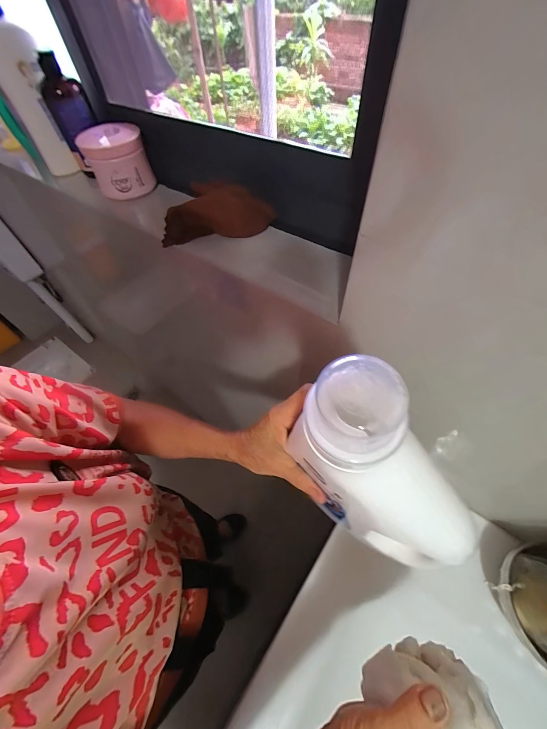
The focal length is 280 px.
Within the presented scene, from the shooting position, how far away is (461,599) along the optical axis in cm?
38.4

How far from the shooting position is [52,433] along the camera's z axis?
0.26 metres

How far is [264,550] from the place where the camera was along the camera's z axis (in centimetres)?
103.5

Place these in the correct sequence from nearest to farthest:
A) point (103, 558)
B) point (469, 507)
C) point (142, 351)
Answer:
point (103, 558), point (469, 507), point (142, 351)

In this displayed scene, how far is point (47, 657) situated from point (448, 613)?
46.1 cm

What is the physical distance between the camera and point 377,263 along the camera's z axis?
10.15 inches

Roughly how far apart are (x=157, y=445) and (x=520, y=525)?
1.626ft

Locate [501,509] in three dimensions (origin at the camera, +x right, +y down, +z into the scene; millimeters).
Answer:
(320, 203, 396)

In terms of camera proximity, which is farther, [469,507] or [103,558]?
[469,507]

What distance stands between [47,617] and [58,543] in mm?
44

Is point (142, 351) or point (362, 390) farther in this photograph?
point (142, 351)

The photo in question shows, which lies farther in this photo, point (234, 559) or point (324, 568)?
point (234, 559)

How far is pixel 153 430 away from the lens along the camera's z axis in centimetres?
34.8

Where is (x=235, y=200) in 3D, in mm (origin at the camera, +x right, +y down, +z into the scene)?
(-55, -234, 404)

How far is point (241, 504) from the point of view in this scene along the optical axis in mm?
1122

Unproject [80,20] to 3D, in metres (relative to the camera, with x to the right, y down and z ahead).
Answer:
(-0.288, -0.513, 0.421)

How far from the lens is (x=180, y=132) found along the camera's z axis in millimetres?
454

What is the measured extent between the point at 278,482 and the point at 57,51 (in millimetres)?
1253

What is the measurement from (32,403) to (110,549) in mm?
144

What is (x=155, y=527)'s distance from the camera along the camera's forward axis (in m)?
0.37

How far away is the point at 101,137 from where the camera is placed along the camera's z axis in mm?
483

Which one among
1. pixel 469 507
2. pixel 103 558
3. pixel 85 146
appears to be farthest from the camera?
pixel 85 146

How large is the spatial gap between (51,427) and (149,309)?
5.336 ft
